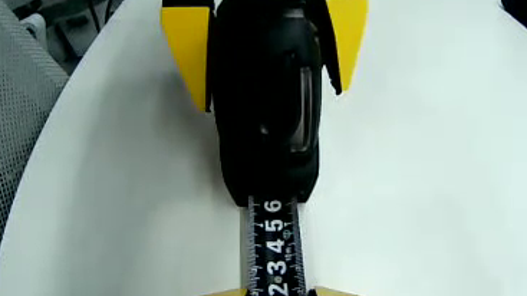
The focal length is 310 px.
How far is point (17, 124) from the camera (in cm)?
18.4
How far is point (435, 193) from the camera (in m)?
0.15
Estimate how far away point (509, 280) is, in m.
0.12
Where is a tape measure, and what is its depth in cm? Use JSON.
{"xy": [277, 290], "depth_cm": 11.6}
